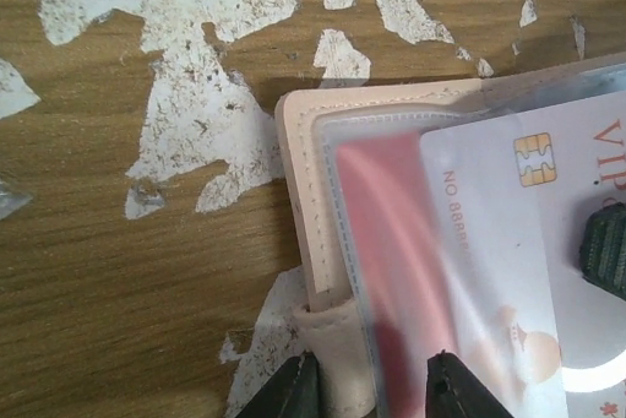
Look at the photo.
**what correction lines the end effector up with the beige card holder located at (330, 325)? horizontal and vertical
(in mm)**
8 millimeters left; 15 millimeters up.

